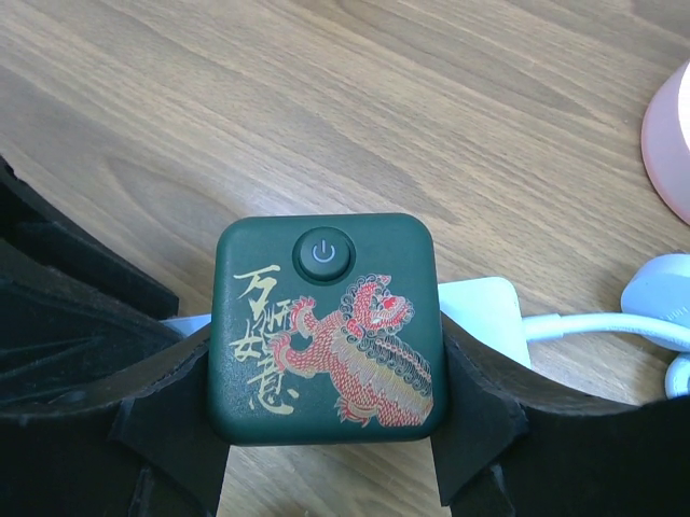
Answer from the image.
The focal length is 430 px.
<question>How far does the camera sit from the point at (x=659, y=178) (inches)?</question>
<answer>7.3</answer>
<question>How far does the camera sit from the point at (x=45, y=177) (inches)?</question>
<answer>9.5</answer>
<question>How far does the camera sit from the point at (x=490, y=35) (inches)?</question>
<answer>8.8</answer>
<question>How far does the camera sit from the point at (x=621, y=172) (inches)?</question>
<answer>7.8</answer>
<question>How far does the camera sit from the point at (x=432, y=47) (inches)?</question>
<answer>8.9</answer>
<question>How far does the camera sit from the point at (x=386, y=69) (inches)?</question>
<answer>8.9</answer>
